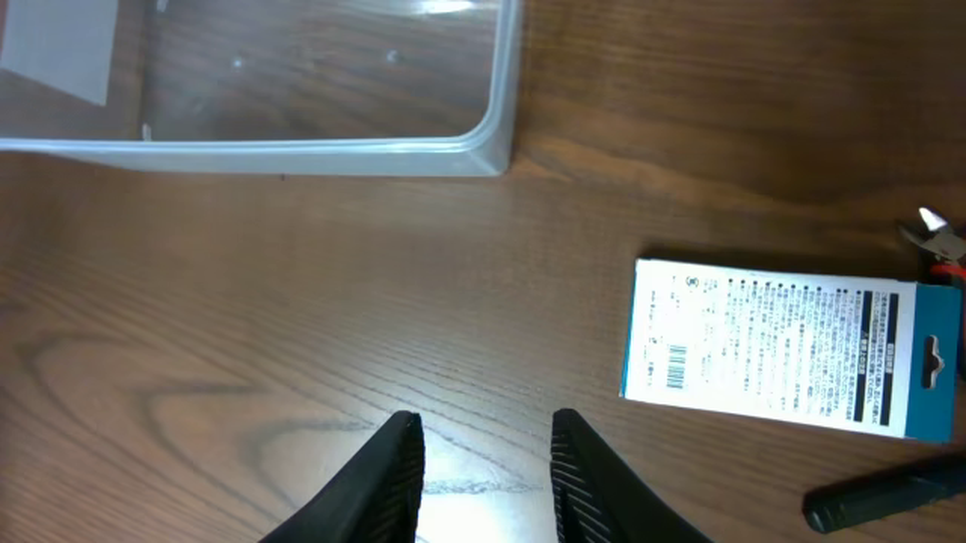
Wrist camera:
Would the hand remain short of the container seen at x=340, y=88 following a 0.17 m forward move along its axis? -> Yes.
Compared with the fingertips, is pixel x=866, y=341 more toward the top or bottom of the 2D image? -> Top.
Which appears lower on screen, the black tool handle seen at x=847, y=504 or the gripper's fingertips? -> The black tool handle seen at x=847, y=504.
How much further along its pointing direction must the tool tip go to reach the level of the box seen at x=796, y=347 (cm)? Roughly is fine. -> Approx. 14 cm.
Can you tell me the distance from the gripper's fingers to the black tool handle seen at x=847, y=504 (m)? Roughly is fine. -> Approx. 0.25 m.
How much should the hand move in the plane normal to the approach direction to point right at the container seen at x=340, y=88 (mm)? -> Left: 97 mm; up: 45 mm.
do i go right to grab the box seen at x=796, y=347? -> Yes.
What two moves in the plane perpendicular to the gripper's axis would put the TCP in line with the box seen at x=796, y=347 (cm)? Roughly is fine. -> Right: 16 cm; down: 7 cm.
